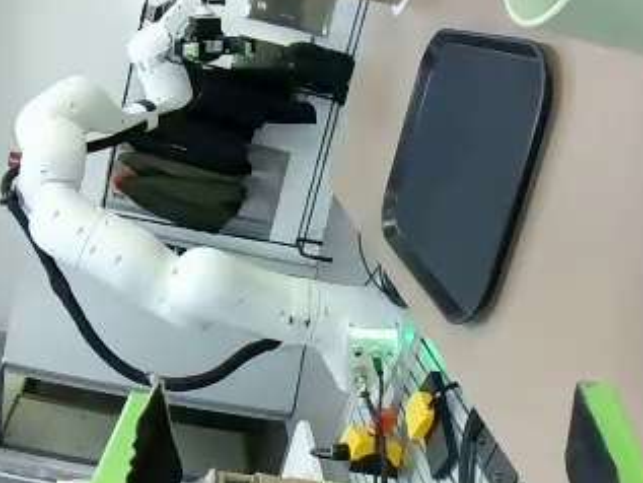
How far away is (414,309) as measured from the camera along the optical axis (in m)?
0.789

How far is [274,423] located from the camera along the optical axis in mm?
5305

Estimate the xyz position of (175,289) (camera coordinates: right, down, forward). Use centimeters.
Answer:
(-22.2, 7.4, 110.2)

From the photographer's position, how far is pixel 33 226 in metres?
1.127

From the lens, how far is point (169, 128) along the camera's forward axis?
4.166m

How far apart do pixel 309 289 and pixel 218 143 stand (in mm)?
3183

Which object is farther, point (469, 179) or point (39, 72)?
point (39, 72)

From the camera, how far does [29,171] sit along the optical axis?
3.705 ft

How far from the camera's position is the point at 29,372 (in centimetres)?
461.6

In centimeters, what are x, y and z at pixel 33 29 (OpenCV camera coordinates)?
(-176.4, -126.5, 411.2)

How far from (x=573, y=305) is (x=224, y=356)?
176.84 inches

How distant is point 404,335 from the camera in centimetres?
116.6

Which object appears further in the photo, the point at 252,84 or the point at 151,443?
the point at 252,84

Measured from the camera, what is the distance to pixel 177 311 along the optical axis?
111.8 centimetres

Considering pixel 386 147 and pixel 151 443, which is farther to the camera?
pixel 386 147

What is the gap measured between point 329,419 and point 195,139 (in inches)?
70.27

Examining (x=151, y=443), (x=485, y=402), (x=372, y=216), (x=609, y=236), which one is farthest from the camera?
(x=372, y=216)

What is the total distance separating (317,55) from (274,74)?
10.91 inches

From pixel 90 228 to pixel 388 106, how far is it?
49.2cm

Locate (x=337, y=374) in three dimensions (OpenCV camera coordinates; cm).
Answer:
(2.6, 22.2, 121.5)

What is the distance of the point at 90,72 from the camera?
4.251 metres

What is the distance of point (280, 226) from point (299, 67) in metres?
1.065

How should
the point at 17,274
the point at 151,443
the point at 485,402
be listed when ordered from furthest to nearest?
the point at 17,274 → the point at 485,402 → the point at 151,443
